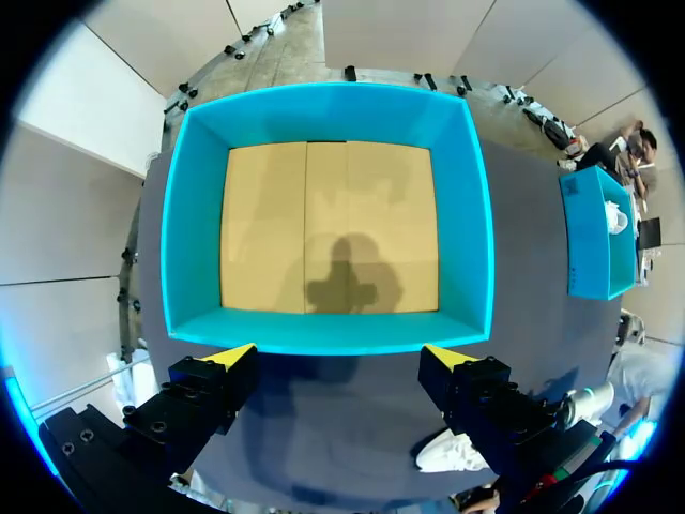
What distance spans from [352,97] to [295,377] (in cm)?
42.5

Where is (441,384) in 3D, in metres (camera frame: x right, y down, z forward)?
(0.043, 0.052, 0.079)

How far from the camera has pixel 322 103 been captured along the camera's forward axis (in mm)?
239

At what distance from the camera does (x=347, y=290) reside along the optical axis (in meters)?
0.340

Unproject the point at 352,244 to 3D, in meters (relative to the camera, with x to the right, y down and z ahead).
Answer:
(0.018, -0.026, 0.340)

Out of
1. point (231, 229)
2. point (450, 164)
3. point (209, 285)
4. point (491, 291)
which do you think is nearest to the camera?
point (491, 291)

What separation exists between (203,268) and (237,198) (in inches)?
5.01

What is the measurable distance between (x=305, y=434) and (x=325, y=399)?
0.336 feet

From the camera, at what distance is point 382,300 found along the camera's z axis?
1.114ft

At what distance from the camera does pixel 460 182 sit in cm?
25.4

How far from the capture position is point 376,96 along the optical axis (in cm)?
22.4

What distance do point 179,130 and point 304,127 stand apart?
1.617 meters

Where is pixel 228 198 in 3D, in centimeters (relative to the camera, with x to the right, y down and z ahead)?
(-18.9, -10.7, 33.7)

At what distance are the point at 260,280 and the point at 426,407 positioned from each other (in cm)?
38.1

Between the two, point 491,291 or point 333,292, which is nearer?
point 491,291

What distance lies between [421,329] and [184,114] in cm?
198.7

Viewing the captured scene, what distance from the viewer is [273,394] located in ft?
1.125

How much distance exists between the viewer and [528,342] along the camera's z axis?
1.136ft

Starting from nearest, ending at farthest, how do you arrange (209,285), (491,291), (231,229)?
(491,291)
(209,285)
(231,229)

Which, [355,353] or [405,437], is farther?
[405,437]

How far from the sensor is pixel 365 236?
340 millimetres

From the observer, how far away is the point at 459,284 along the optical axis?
274mm

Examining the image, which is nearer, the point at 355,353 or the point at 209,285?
the point at 355,353
